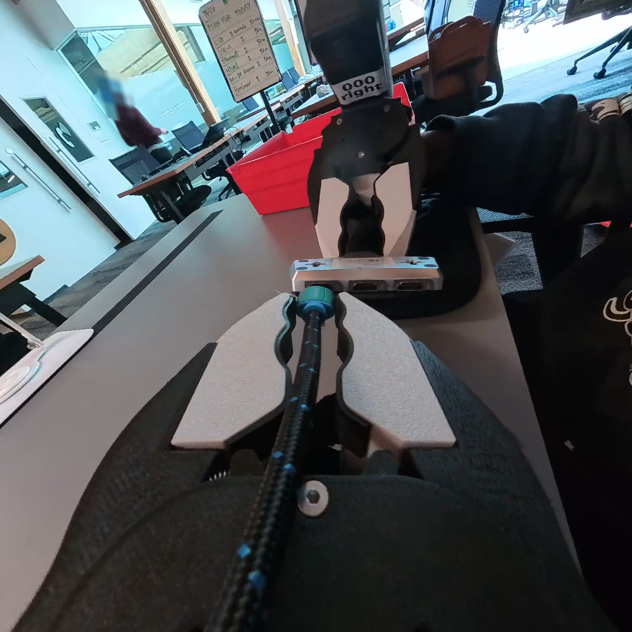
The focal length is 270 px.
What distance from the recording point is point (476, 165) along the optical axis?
0.882 feet

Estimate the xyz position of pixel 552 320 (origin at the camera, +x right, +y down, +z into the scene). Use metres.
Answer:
(0.200, 0.004, 0.224)

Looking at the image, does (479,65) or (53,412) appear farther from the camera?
(479,65)

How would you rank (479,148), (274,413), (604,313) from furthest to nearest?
(479,148)
(604,313)
(274,413)

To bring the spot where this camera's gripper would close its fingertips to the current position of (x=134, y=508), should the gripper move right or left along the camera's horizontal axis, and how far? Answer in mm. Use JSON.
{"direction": "left", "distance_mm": 35}

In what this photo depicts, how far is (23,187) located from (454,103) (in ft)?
16.563

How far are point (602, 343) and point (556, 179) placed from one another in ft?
0.581

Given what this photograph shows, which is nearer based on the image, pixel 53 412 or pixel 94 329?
pixel 53 412

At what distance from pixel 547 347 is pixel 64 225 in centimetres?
542.9

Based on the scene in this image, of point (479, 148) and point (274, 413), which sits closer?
point (274, 413)

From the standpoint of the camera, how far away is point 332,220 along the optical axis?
0.725ft

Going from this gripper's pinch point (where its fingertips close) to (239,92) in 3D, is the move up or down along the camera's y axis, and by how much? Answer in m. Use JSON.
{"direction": "up", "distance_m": 1.058}

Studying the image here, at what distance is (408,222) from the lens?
7.76 inches

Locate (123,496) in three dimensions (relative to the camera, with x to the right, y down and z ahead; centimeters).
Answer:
(-3.9, 3.6, 5.3)

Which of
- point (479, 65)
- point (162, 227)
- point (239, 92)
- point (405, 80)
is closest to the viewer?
point (239, 92)

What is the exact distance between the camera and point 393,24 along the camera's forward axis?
3.624 meters

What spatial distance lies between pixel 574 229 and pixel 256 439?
1.544 feet

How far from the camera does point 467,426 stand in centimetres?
6.6

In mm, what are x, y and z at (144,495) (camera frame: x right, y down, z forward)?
(-35, 36, 54)

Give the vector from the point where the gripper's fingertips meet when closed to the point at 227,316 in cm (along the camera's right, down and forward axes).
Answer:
(-11.0, 1.1, 18.8)

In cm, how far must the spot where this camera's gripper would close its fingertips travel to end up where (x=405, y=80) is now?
224.6

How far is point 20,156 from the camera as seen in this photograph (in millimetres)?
3469

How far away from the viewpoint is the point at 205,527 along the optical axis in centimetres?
4.6

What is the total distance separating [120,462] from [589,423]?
0.242 meters

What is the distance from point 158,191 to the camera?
7.487ft

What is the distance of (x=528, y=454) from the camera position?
0.433 ft

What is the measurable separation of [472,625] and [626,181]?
370 millimetres
